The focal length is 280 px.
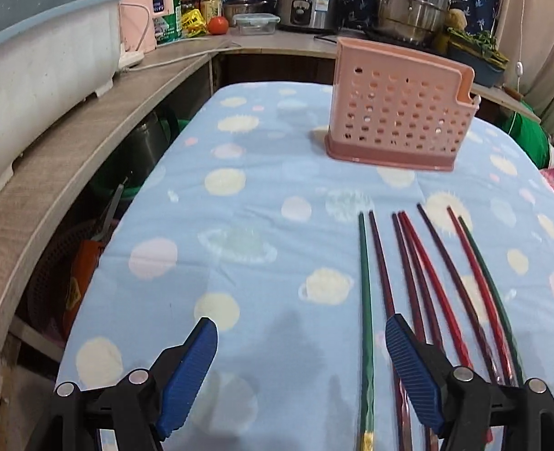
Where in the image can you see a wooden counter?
[71,175]

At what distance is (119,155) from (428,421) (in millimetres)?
666

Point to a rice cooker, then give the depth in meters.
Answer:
(309,1), 0.738 meters

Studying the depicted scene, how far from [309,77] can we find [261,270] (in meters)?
0.770

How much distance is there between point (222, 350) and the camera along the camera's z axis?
0.602ft

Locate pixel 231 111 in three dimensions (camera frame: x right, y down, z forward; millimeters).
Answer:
(-77, -189, 435)

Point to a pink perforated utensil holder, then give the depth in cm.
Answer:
(396,106), 27.6 cm

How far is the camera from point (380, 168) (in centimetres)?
32.6

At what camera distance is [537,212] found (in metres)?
0.284

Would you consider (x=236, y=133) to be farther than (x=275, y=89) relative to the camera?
No

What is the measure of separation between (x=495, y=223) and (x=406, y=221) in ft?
0.438

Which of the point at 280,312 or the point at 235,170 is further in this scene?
the point at 235,170

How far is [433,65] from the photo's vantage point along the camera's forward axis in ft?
0.748

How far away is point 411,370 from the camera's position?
0.262 feet

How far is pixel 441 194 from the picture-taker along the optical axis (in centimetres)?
29.6

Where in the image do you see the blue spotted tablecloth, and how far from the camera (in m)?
(253, 203), 0.283 m

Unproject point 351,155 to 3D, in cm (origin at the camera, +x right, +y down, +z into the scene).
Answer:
(9.2, -8.9, 33.6)

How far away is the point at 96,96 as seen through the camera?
1.201 ft

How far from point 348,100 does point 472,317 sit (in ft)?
0.836

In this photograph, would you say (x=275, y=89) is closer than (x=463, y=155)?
No

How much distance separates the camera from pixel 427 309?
0.657ft
